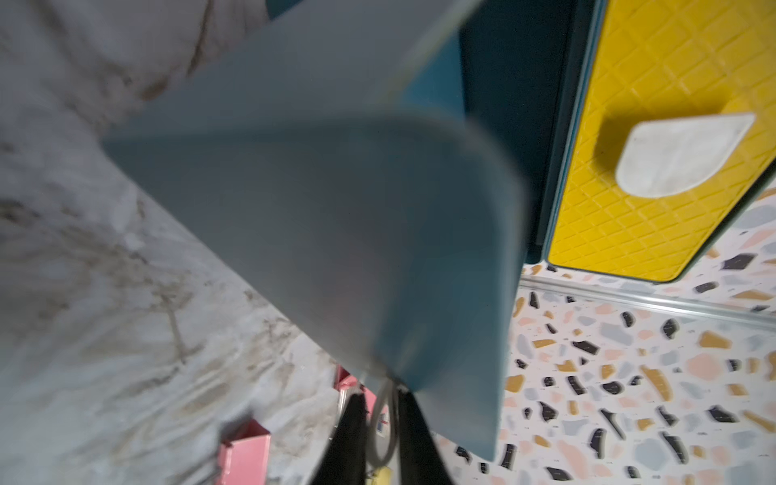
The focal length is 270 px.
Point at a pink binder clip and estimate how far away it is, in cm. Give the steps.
Pixel: (243, 453)
Opposite edges: (219, 450), (268, 455)
Apparent size = √((268 - 219)² + (455 - 450)²) = 49 px
True size ≈ 2.9 cm
Distance from the camera = focal length × true size / apparent size = 270 × 2.9 / 49 = 16.0 cm
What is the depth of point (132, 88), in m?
0.104
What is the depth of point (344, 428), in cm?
7.3
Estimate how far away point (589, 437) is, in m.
0.629
